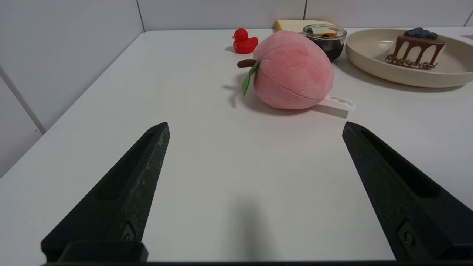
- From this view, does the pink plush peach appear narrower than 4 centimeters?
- no
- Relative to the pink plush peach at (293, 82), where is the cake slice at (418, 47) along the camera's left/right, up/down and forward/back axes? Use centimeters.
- 23.1 centimeters right, 7.9 centimeters up and 10.4 centimeters forward
